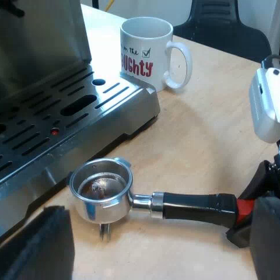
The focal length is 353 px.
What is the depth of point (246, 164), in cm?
45.8
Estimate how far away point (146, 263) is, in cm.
34.6
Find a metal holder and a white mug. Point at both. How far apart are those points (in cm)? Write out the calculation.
Metal holder: at (101, 189), depth ≈ 35.0 cm
White mug: at (148, 52), depth ≈ 52.5 cm
Gap in the image plane ≈ 18.8 cm
Depth gap = 52.5 - 35.0 = 17.5 cm
Straight-line distance = sqrt(gap in the image plane^2 + depth gap^2) = sqrt(18.8^2 + 17.5^2) = 25.7 cm
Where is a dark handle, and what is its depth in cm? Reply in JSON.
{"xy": [192, 206], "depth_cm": 34.1}
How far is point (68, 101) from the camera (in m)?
0.45
